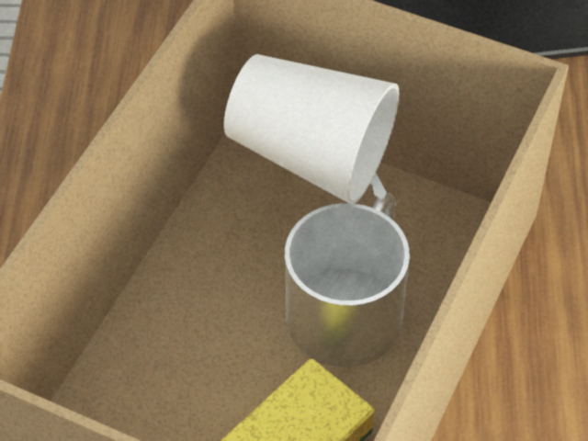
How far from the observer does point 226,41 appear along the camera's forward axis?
110.0 cm

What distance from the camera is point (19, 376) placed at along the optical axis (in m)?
0.960

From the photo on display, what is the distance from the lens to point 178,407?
1.021 metres

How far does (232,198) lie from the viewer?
1.131 meters

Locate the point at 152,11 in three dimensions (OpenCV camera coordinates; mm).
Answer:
(-122, -181, 1257)

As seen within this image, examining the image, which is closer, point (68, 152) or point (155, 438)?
point (155, 438)

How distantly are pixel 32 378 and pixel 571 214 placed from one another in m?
0.431

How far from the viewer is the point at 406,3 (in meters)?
1.247

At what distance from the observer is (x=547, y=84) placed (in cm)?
100.2

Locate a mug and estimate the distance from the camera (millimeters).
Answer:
[346, 271], 1085 millimeters

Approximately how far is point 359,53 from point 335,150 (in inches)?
4.67

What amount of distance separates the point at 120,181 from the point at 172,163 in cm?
8.7

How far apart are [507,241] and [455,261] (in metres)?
0.086

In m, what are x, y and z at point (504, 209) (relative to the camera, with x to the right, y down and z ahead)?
(0.137, -0.007, 0.944)

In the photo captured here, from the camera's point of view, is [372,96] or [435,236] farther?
[435,236]

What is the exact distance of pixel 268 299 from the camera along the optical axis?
1.075 meters

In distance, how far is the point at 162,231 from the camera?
1113 mm

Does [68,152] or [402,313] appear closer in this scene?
[402,313]
